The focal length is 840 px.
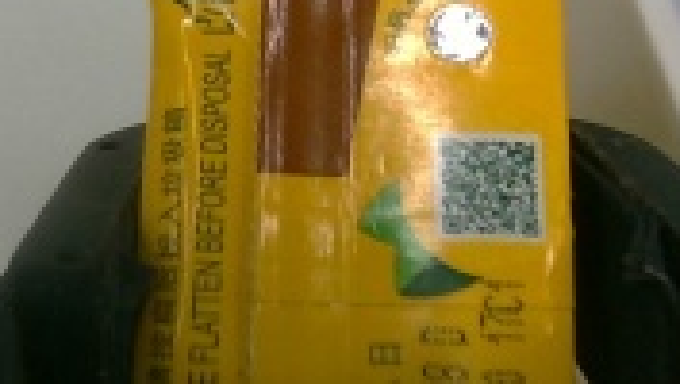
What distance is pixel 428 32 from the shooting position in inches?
3.08

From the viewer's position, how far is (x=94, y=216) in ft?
0.247

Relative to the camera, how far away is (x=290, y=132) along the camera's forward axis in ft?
0.251

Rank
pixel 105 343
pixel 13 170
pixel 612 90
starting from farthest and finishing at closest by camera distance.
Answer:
pixel 13 170
pixel 612 90
pixel 105 343

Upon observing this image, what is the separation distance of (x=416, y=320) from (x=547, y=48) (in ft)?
0.093

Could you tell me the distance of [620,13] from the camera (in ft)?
0.373

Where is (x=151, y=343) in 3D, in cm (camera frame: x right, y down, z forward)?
(-1.7, 1.3, 7.4)

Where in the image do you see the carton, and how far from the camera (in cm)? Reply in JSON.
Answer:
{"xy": [359, 259], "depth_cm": 7.5}

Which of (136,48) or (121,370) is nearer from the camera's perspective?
(121,370)

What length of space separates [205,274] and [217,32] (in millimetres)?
23

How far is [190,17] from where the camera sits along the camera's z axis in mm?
79

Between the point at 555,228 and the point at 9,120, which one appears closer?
the point at 555,228

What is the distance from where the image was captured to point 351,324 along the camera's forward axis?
73 millimetres

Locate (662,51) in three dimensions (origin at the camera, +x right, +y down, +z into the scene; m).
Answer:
(0.042, -0.018, 0.108)

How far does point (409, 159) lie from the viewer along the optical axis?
0.250 ft

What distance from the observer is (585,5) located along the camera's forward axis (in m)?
0.121
